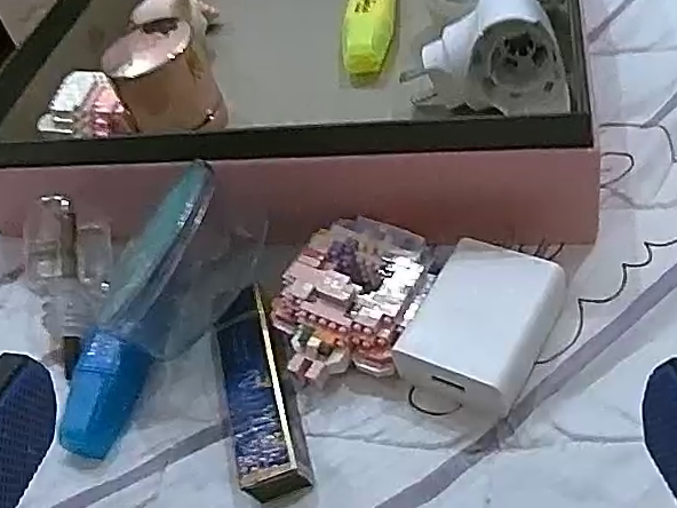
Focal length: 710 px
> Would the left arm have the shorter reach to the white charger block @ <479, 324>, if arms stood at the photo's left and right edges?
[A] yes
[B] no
[B]
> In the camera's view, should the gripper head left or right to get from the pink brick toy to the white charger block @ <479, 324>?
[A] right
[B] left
[A]
